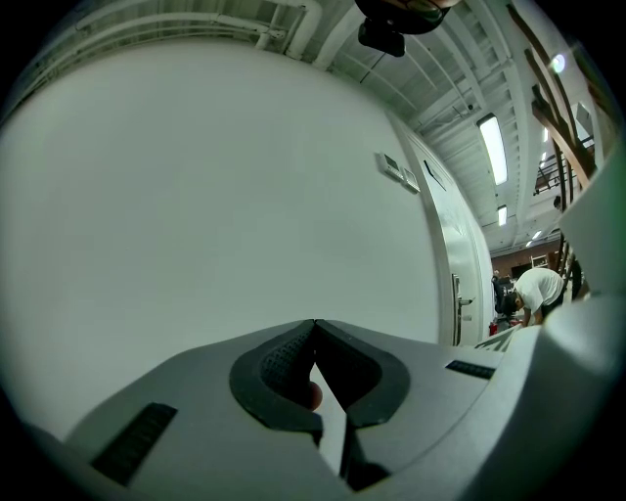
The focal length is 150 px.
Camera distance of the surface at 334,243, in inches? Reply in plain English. It's roughly 10.3 inches from the lens.
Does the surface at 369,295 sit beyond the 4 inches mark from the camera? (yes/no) yes
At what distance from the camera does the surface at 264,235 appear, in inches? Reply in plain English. Approximately 8.2 inches.
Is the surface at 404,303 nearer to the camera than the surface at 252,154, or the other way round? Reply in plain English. Pretty sure it's the surface at 252,154.
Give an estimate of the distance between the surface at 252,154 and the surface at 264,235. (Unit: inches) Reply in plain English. approx 6.3 inches
